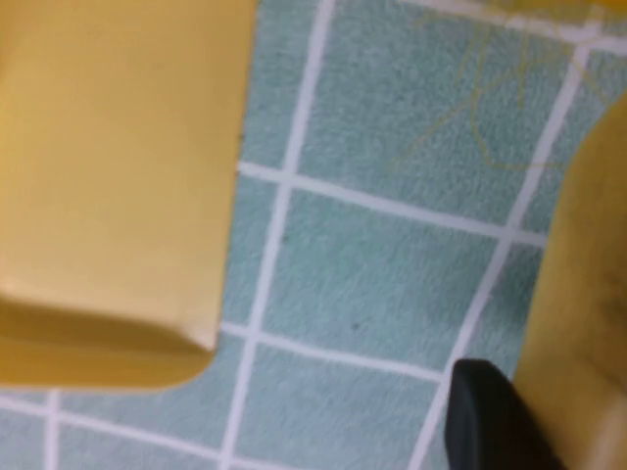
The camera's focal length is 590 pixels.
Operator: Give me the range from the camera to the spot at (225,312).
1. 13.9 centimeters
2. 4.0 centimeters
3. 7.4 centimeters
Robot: 1
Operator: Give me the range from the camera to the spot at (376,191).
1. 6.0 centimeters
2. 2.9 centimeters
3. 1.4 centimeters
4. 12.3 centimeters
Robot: 4
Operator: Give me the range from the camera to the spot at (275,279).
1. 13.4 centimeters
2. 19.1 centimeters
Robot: 1
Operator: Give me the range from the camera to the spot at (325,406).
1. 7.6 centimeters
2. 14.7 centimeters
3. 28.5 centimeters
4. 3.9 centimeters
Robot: 2
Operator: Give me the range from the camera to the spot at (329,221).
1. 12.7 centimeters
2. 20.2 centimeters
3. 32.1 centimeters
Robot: 1
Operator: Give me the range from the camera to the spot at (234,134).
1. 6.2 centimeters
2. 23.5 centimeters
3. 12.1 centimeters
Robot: 3
